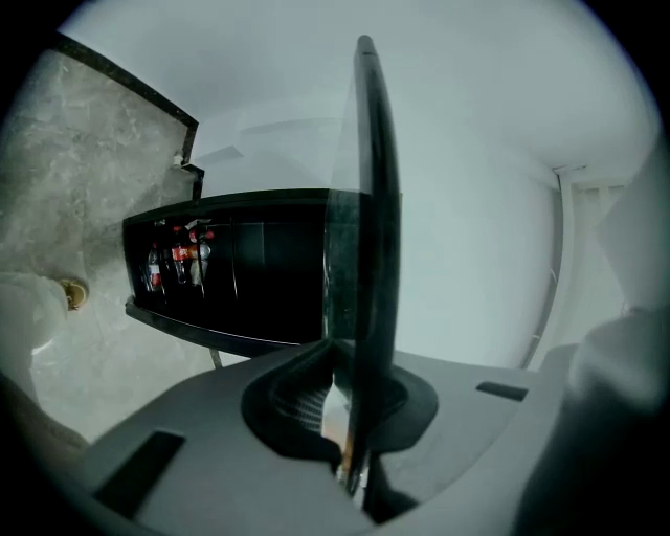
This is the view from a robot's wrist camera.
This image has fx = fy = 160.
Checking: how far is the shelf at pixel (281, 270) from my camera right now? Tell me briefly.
The shelf at pixel (281, 270) has a depth from the camera of 63.2 cm.
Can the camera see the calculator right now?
no
